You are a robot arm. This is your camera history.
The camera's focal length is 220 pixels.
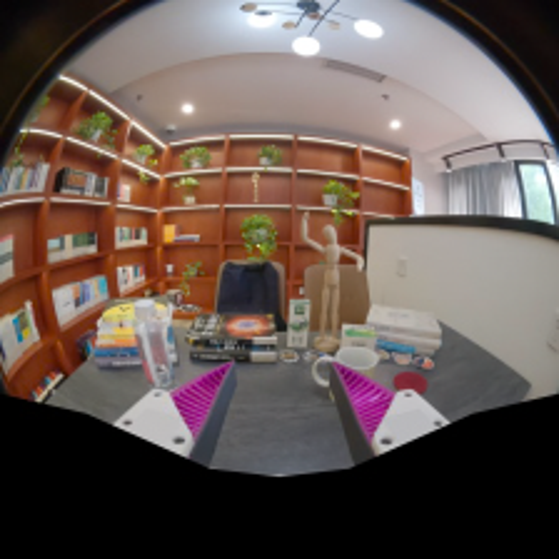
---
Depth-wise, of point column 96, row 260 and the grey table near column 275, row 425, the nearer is the grey table near column 275, row 425.
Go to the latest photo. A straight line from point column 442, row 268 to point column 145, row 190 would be 9.8ft long.
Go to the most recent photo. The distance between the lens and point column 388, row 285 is 3.8ft.
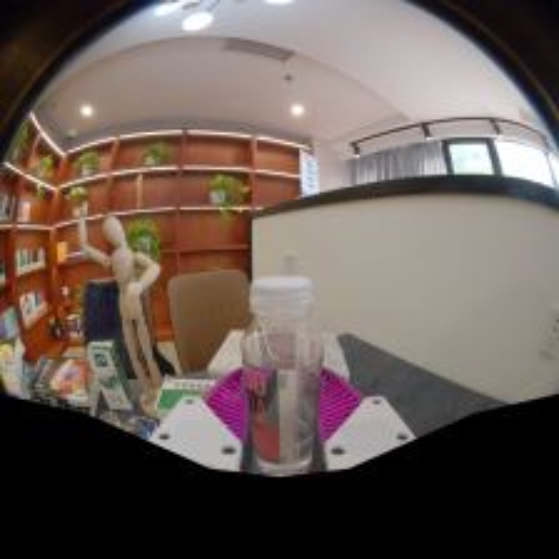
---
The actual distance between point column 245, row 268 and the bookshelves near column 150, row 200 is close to 4.4ft.
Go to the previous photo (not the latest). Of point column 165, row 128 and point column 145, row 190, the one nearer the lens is point column 165, row 128.
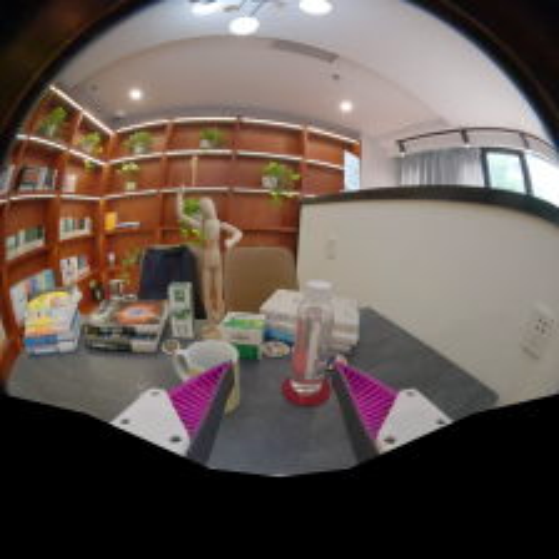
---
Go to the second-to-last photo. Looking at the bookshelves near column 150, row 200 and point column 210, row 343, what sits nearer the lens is point column 210, row 343.
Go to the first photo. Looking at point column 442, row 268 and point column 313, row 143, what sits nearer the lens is point column 442, row 268.
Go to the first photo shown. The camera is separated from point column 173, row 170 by 7.0ft.
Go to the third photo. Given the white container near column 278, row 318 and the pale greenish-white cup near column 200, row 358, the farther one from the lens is the white container.
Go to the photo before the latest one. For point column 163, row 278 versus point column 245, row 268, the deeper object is point column 245, row 268.
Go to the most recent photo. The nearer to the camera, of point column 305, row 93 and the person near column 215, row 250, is the person near column 215, row 250.
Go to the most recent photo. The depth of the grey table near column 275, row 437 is 0.8ft.
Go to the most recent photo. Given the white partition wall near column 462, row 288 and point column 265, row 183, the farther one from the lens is point column 265, row 183.
